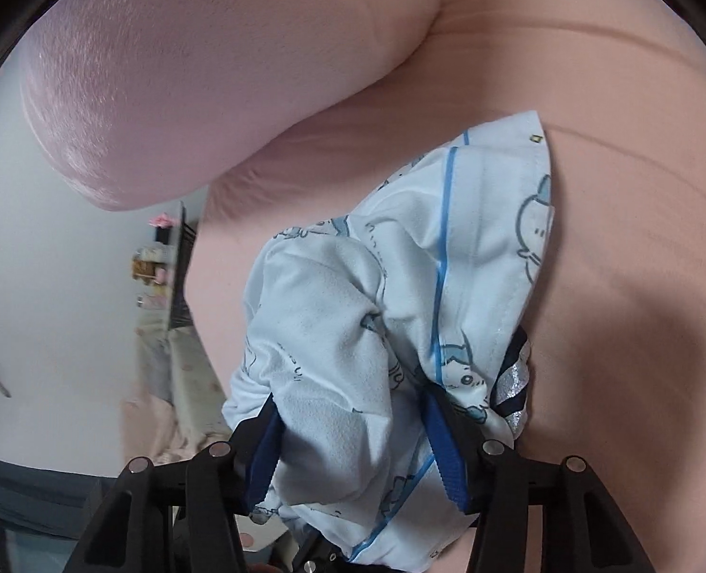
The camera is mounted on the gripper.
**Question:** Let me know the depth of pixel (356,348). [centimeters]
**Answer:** about 9.5 cm

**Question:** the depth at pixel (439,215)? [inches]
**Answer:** about 4.1 in

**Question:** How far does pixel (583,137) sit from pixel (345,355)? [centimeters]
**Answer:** about 13.1 cm

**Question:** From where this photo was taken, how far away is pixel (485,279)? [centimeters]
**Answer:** about 9.9 cm

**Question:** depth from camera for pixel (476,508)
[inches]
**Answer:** about 2.1 in

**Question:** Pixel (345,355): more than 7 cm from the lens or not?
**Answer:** yes

